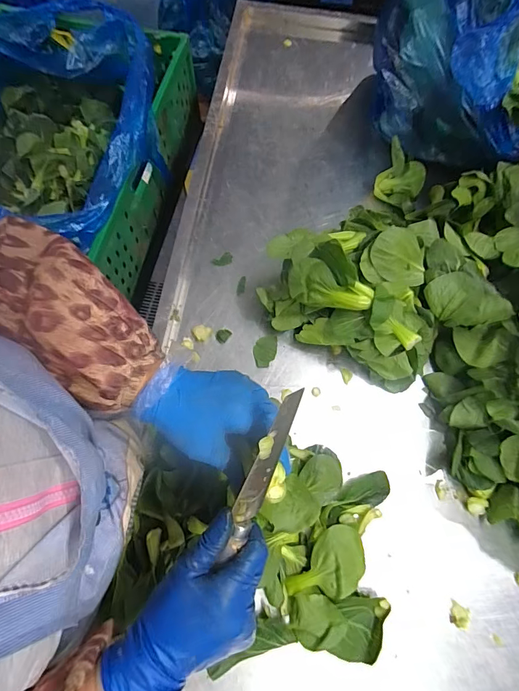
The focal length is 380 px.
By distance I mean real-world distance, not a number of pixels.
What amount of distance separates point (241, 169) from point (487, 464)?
0.531 metres

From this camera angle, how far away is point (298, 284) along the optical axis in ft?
1.434

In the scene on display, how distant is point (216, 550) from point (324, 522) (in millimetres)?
180

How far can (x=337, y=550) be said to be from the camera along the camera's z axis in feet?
1.292

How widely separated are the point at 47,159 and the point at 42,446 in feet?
2.118

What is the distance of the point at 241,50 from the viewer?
0.681 meters

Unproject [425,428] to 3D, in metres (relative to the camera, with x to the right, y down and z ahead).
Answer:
(0.210, 0.105, 0.481)

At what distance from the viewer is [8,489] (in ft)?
0.656

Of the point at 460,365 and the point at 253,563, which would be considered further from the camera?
the point at 460,365

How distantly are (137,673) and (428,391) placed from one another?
41.2 centimetres

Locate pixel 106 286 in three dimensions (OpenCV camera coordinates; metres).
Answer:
(-0.128, -0.050, 0.320)

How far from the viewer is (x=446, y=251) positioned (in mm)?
453

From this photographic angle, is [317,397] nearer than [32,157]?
Yes

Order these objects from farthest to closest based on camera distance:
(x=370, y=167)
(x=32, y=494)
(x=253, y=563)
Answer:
(x=370, y=167), (x=253, y=563), (x=32, y=494)

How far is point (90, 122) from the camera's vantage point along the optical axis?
2.495ft

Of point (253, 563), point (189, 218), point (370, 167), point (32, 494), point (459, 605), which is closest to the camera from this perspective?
point (32, 494)

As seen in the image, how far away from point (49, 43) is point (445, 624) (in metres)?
1.163

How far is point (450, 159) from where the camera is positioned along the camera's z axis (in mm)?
564

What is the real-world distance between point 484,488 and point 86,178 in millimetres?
785

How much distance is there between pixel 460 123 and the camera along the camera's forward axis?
1.689 feet

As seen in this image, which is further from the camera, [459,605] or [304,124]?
[304,124]

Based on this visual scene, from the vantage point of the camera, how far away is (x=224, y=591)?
0.258m

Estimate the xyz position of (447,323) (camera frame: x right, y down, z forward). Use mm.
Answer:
(220, -26, 446)
